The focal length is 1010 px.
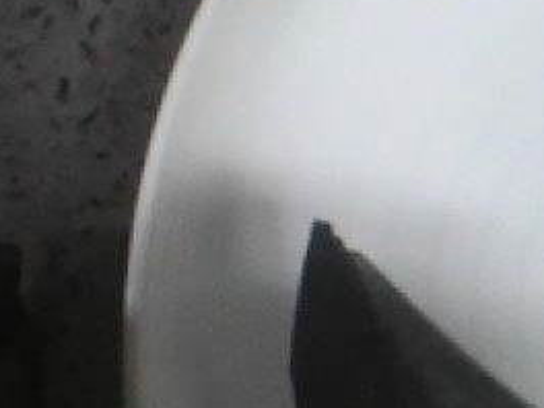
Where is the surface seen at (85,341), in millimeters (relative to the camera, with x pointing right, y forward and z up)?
(-25, 135, -18)

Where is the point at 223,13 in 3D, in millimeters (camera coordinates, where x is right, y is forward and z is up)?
(-6, 125, 24)

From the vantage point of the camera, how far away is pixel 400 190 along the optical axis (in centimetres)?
14.8

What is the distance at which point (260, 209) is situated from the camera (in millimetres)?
138

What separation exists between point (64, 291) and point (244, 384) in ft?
0.087

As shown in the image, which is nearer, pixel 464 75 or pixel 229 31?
pixel 229 31

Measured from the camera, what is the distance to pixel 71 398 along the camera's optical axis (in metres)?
0.135

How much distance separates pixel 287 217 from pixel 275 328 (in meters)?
0.015

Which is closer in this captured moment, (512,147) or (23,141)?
(23,141)

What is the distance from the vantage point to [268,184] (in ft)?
0.455

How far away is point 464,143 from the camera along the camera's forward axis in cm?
15.2

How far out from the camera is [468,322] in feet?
0.499

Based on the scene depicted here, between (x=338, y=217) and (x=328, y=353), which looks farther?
(x=338, y=217)

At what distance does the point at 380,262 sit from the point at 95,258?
0.040 metres

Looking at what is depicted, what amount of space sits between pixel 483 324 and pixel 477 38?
4.2 centimetres

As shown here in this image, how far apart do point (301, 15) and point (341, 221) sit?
30 millimetres

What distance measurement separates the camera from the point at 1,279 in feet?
0.365

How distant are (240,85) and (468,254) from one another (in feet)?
0.146

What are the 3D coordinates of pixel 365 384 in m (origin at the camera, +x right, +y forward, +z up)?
(0.009, 0.104, -0.018)

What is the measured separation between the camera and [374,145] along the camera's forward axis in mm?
147

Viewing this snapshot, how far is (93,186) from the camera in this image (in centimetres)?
13.6
